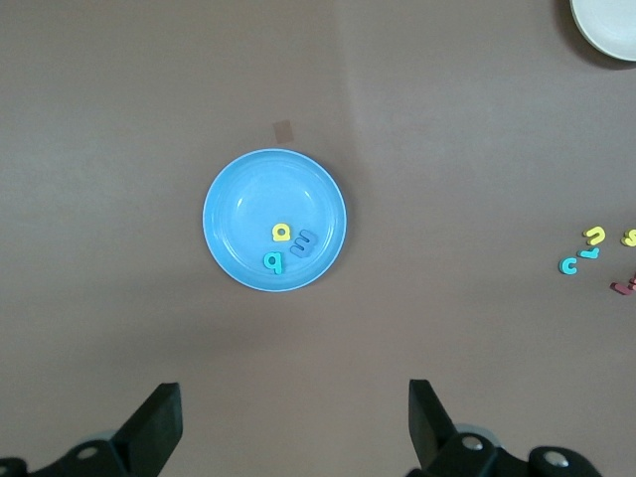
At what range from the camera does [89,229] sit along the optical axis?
0.557m

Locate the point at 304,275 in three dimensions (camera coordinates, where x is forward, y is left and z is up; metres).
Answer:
(0.551, 0.024, -0.047)

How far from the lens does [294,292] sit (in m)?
0.570

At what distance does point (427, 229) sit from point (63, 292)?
54.8cm

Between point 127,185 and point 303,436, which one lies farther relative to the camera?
point 303,436

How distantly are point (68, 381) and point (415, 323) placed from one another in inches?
21.25

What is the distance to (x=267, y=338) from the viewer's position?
579 mm

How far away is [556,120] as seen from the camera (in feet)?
1.764

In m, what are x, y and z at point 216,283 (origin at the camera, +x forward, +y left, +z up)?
(0.568, 0.155, -0.060)

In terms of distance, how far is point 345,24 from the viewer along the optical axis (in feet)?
1.708

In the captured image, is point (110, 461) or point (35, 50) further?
point (35, 50)

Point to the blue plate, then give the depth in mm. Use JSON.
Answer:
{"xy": [248, 205], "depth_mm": 547}

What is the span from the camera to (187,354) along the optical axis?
0.582 meters

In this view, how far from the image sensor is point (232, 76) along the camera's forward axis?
0.529 metres

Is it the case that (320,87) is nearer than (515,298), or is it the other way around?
(320,87)

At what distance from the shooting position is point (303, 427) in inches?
23.57

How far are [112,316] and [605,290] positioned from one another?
2.424 feet

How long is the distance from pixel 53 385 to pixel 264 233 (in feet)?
1.339
